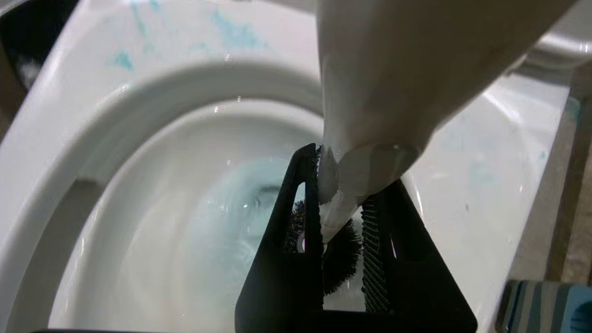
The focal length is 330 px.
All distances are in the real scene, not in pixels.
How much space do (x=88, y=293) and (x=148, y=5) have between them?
0.264 meters

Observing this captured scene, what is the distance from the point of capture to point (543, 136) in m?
0.232

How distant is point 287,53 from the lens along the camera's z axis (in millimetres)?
264

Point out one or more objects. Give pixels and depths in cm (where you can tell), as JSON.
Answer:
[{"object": "toilet brush", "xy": [387, 65]}, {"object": "square blue-and-grey striped holder", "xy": [567, 316], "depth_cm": 41.4}]

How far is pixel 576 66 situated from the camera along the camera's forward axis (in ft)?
0.706

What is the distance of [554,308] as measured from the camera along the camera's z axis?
0.435 m

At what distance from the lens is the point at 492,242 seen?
21.9 cm

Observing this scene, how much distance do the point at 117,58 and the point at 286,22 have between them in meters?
0.141

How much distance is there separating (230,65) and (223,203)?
184 mm

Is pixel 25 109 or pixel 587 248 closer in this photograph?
pixel 25 109

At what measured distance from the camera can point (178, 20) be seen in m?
0.279

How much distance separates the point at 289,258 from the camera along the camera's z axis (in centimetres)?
8.0

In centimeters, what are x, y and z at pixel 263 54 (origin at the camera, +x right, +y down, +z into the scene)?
(-2.6, -9.0, 26.6)

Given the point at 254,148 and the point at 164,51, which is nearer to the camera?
the point at 164,51

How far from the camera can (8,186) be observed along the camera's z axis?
9.92 inches

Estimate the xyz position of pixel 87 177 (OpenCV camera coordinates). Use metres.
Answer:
(-0.179, 0.009, 0.287)

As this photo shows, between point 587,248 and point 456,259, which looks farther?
point 587,248

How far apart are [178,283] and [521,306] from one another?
51.9 centimetres
